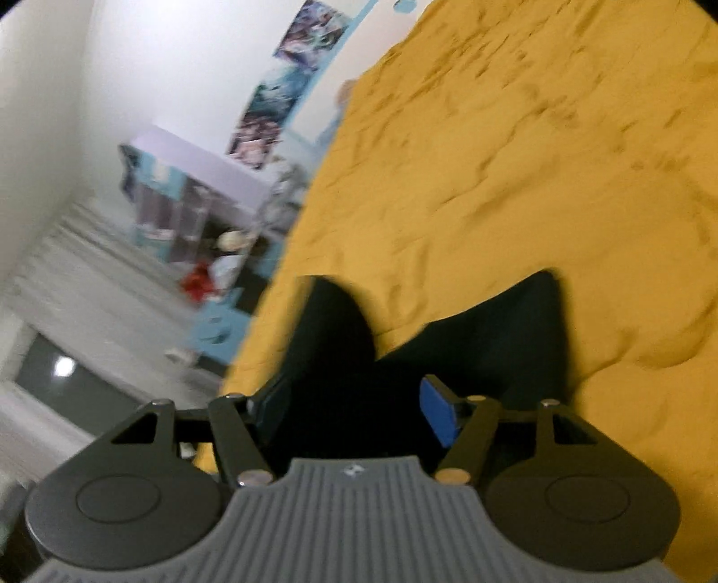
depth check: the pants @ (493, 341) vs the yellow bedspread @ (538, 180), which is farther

That's the yellow bedspread.

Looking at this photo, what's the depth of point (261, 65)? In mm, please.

About 1659mm.

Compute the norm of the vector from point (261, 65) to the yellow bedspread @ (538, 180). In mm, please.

Roughly 2060mm.

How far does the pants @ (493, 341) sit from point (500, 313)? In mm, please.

That's roughly 24mm.

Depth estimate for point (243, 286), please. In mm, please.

The depth is 2626mm.

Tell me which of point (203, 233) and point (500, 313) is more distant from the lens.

I'd go with point (203, 233).

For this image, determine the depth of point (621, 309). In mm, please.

It's 176mm away.

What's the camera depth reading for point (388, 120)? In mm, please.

It's about 1124mm away.

